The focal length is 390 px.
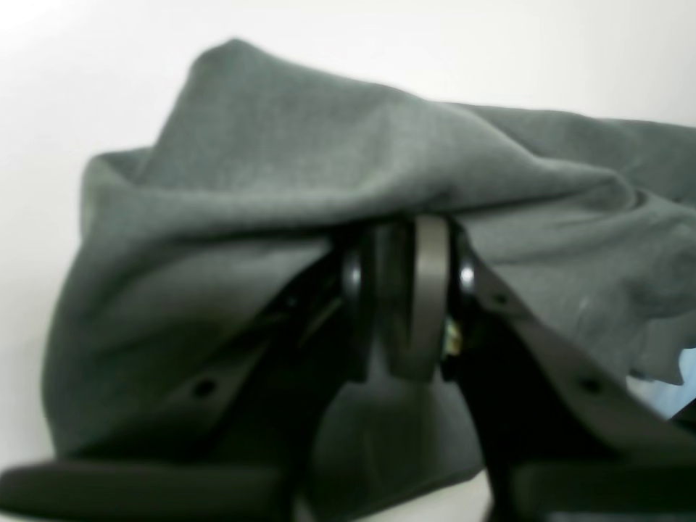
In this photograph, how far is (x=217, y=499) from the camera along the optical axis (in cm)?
4.2

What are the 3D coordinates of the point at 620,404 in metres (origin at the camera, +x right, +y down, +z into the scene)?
(0.042, 0.022, 0.055)

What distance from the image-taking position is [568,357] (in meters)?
0.064

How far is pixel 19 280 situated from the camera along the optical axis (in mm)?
95

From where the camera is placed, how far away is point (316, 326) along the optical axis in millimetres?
86

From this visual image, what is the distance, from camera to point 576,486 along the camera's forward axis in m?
0.038

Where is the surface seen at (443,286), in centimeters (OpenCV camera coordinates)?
(2.3, 0.6, 9.2)

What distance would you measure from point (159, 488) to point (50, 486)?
11 millimetres

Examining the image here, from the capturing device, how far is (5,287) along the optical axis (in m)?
0.095

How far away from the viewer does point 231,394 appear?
0.064 meters

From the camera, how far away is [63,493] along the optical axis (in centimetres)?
4.3
